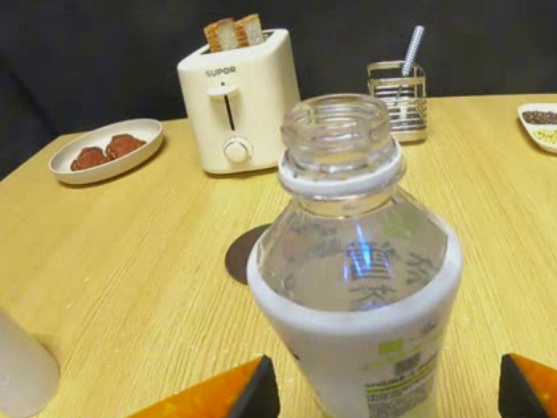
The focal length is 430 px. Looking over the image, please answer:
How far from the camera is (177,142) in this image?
0.64 meters

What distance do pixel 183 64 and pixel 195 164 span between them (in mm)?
159

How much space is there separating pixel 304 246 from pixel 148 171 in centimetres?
49.3

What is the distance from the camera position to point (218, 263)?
14.93 inches

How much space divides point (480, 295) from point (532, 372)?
195mm

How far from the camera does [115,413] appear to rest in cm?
25.5

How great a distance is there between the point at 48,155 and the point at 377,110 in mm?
753

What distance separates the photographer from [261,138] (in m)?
0.48

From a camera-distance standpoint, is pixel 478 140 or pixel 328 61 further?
pixel 328 61

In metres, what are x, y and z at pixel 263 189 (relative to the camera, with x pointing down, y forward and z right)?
(-0.024, 0.477, -0.017)

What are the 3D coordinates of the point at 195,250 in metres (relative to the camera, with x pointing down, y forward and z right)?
(0.044, 0.400, -0.079)

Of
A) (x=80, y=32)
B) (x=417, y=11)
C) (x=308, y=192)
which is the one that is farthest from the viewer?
(x=80, y=32)

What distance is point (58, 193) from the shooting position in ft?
1.81

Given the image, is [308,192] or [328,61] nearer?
[308,192]

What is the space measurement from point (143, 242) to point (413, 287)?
36.2cm

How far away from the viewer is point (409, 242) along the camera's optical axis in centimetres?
10.9

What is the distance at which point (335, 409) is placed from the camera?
14.6 centimetres

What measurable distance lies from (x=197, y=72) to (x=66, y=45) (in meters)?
0.53

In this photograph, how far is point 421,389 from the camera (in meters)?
0.14

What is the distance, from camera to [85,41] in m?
0.75

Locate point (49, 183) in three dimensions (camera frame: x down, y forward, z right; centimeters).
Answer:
(-3.8, 58.8, -34.9)

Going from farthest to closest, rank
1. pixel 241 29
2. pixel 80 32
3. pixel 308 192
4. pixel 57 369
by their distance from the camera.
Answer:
pixel 80 32 > pixel 241 29 > pixel 57 369 > pixel 308 192
